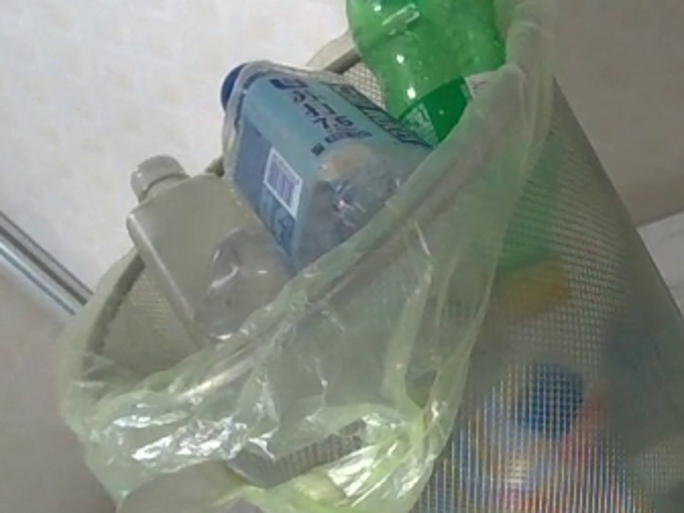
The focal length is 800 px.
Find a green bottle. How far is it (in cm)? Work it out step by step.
Pixel: (426, 33)
Edges: (370, 65), (492, 5)
Span in pixels = sqrt((492 - 370)^2 + (65 - 5)^2) = 136 px
True span: about 5.5 cm
Distance from the camera = focal length * true span / span in pixels = 800 * 5.5 / 136 = 32.4 cm
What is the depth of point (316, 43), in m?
0.647
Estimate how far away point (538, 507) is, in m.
0.346
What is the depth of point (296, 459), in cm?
30.7
